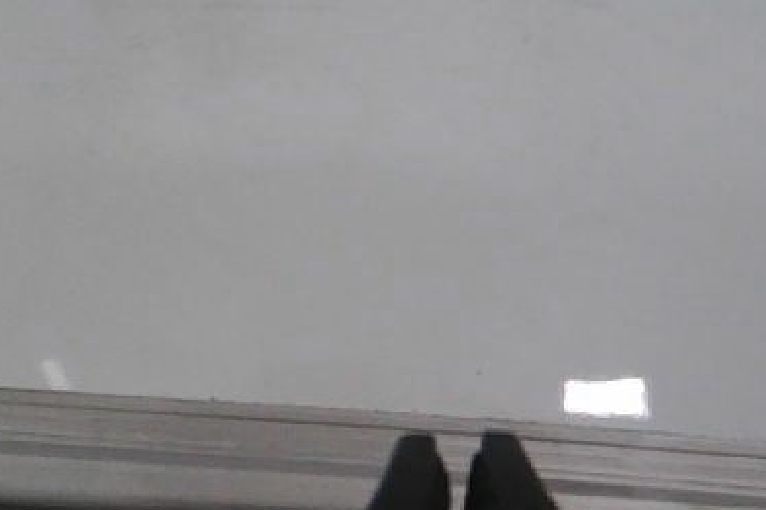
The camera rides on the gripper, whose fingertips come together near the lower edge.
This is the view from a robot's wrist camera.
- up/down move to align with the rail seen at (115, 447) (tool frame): Down: 0.030 m
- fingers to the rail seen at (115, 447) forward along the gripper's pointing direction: 0.059 m
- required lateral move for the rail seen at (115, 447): Left
